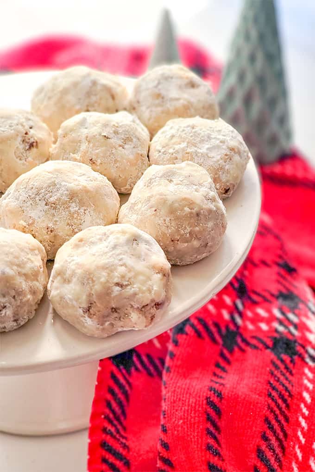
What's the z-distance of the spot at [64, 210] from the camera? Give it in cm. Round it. 30cm.
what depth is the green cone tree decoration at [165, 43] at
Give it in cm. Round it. 48cm.
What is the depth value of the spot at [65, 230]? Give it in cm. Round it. 30cm.
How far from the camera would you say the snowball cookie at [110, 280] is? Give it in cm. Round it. 28cm.
